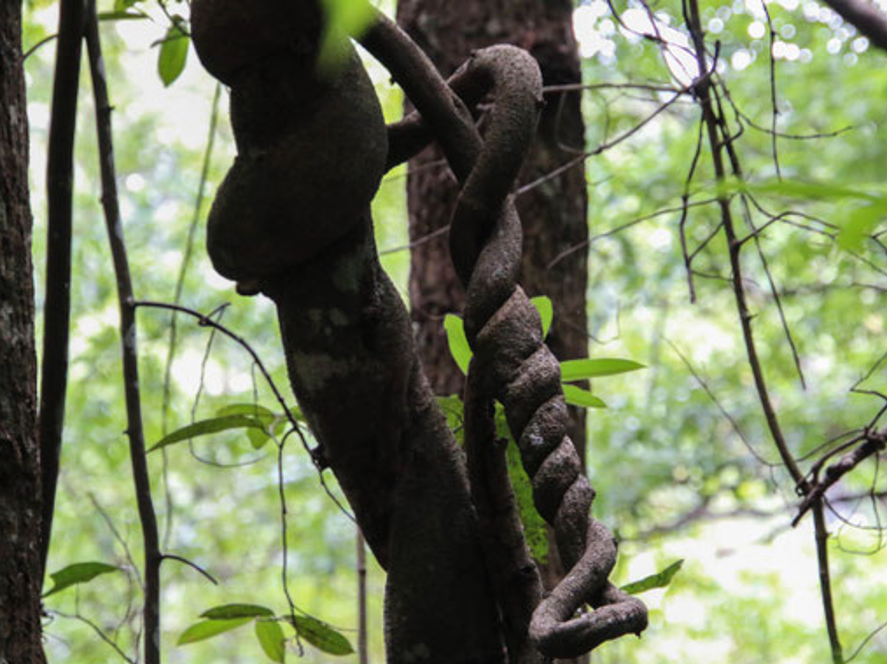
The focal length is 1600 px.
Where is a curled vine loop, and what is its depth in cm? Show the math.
Location: (518, 329)
Opposite edges: (382, 20), (586, 649)
Span in the image = √((586 − 382)² + (649 − 20)²) = 661 px
Real span ≈ 58.5 cm
Depth = focal length × real span ÷ span in the image = 1600 × 58.5 ÷ 661 = 141.6 cm
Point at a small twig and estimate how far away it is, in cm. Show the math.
Location: (175, 301)
Opposite edges: (165, 546), (217, 84)
Span in the image = √((217 − 165)² + (546 − 84)²) = 465 px
Real span ≈ 65.6 cm
Depth = focal length × real span ÷ span in the image = 1600 × 65.6 ÷ 465 = 225.7 cm
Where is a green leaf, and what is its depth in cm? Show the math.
Location: (523, 495)
Opposite edges: (497, 406), (543, 563)
Span in the image = √((543 − 497)² + (563 − 406)²) = 164 px
Real span ≈ 17.2 cm
Depth = focal length × real span ÷ span in the image = 1600 × 17.2 ÷ 164 = 167.8 cm
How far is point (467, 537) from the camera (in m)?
1.498
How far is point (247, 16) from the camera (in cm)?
137.0
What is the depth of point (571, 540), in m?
1.370
